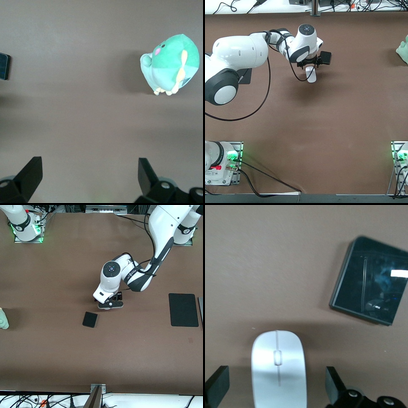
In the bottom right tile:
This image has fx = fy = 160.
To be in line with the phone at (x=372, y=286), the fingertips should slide 9.9 cm to the right.
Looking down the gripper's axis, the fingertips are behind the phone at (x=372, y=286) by 1.3 cm.
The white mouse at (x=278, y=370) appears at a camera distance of 16.2 cm.
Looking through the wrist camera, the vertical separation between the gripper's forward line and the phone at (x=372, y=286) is 8.4 cm up.
